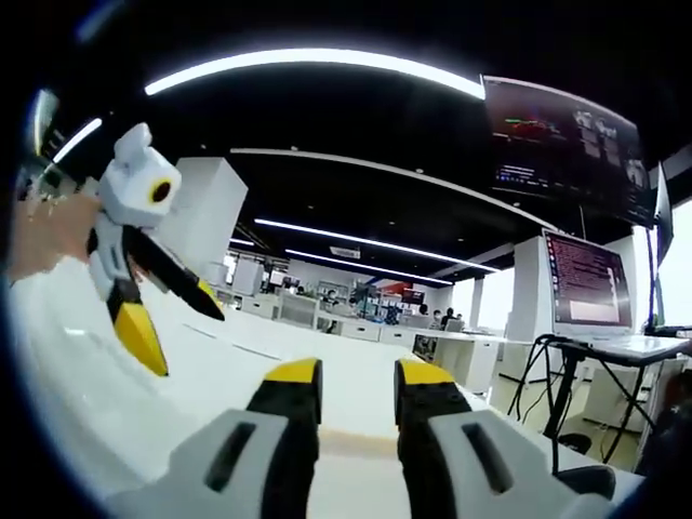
please estimate depth for the spot at pixel column 181, row 215
[A] 59 cm [B] 124 cm [C] 260 cm [D] 543 cm

C

distance from camera to the spot at pixel column 322, row 279?
[A] 193 cm [B] 491 cm [C] 783 cm [D] 308 cm

B

Give the depth of the spot at pixel column 490, row 215 relative to the camera.
[A] 327 cm [B] 658 cm

A

Is the spot at pixel column 461, row 361 less than 500 cm from the camera?
[A] No [B] Yes

B

Find the distance between the spot at pixel column 408, row 211 and the spot at pixel column 181, row 215.
[A] 242 cm [B] 370 cm

B

